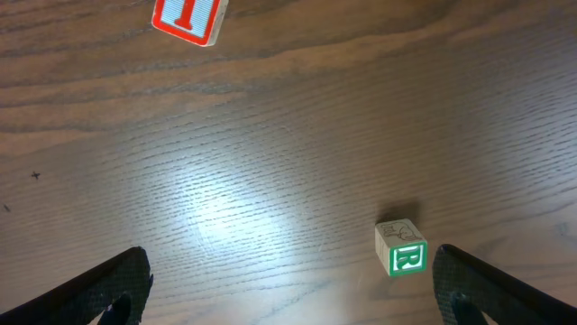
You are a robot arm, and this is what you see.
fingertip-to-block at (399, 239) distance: 0.160 m.
